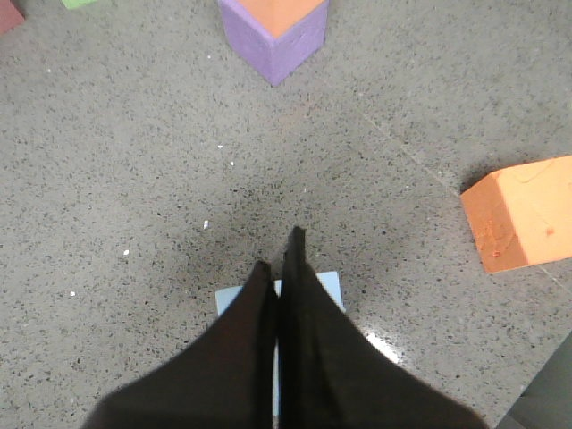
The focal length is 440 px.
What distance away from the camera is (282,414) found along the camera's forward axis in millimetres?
96

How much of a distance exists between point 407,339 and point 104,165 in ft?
0.876

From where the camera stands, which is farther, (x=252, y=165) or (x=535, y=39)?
(x=535, y=39)

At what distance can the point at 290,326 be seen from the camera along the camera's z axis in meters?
0.101

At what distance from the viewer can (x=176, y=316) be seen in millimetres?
319

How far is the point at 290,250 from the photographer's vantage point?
0.126m

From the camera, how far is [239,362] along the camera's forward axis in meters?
0.071

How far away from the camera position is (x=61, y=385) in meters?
0.307

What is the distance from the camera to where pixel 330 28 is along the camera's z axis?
386mm

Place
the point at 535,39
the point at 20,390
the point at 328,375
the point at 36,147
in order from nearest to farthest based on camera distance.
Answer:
the point at 328,375 < the point at 20,390 < the point at 36,147 < the point at 535,39

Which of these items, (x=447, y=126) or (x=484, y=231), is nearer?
(x=484, y=231)

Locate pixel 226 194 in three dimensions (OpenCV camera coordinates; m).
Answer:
(-0.047, 0.000, 0.345)

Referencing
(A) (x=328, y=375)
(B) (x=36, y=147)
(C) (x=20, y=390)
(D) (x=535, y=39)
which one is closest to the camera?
(A) (x=328, y=375)

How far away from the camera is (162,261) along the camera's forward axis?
0.330 metres

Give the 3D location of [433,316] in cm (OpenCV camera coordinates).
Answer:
(10.6, 8.8, 31.8)

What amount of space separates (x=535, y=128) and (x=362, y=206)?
15.7cm

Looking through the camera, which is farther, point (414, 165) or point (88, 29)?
point (88, 29)

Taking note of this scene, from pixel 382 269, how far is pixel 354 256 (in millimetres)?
23

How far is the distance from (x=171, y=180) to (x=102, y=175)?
0.179 ft

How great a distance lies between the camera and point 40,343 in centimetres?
31.4

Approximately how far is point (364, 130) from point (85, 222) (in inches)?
9.10

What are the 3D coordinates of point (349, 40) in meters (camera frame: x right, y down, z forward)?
(0.055, -0.134, 0.383)

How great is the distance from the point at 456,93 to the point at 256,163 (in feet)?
0.579
